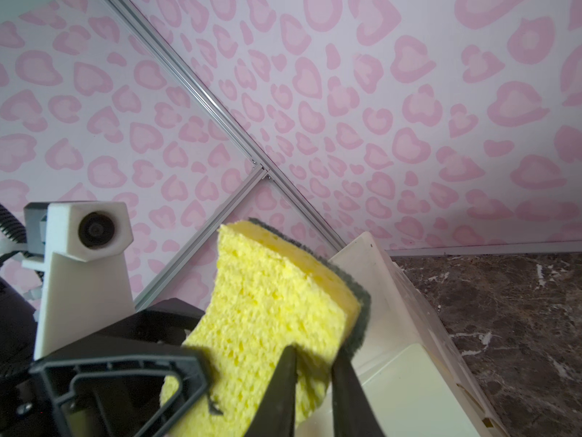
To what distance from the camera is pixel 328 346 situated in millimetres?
82

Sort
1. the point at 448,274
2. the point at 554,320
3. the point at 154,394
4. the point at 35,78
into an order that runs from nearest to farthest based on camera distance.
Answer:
the point at 154,394 < the point at 554,320 < the point at 448,274 < the point at 35,78

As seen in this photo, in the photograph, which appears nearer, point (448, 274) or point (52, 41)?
point (448, 274)

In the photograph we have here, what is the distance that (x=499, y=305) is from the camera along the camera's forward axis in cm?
37.2

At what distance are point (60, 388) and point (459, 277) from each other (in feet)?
1.82

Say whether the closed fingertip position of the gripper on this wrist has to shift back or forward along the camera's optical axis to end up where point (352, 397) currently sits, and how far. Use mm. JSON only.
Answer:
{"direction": "back", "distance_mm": 28}

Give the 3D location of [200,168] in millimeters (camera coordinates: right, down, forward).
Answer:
(-241, -127, 684)

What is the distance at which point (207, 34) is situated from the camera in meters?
0.57

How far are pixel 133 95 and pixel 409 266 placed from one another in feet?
2.55

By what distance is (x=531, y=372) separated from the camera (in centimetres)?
29.4

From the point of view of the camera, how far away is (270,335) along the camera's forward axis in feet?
0.33

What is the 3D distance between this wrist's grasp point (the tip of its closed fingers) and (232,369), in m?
0.04

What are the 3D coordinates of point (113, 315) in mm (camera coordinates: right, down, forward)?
(-117, 60, 173)

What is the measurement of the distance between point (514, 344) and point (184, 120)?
2.666ft

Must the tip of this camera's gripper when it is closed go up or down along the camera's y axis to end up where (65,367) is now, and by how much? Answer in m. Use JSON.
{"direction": "down", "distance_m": 0.019}

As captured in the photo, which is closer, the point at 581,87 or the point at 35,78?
the point at 581,87

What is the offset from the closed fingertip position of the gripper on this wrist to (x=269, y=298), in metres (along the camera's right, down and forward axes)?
(-0.017, -0.021, 0.005)

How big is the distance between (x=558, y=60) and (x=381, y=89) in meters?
0.22

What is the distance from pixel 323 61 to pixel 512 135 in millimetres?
320

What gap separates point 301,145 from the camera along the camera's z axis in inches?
24.62

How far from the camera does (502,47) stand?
279 mm

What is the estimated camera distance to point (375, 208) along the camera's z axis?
2.011ft

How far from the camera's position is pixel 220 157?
0.71 m

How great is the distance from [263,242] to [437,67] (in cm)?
38.5

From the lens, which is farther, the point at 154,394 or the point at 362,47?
the point at 362,47

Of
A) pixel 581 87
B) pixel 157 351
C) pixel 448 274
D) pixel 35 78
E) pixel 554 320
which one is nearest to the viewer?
pixel 157 351

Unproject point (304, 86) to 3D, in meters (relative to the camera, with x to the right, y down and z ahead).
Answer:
(0.030, -0.251, 0.501)
